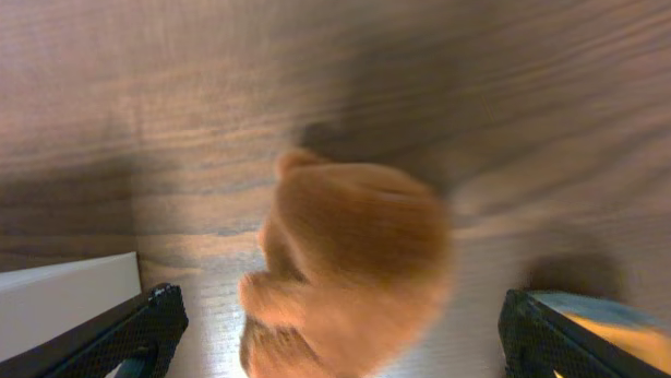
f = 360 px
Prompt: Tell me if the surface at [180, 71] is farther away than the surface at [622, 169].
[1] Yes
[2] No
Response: 1

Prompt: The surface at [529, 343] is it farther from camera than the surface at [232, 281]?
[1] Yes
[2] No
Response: 2

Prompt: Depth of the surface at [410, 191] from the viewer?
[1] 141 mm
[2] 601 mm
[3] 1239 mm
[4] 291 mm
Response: 1

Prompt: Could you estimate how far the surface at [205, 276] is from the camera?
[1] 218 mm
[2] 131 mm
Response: 1

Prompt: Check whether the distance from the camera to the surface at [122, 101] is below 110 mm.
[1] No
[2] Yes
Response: 1

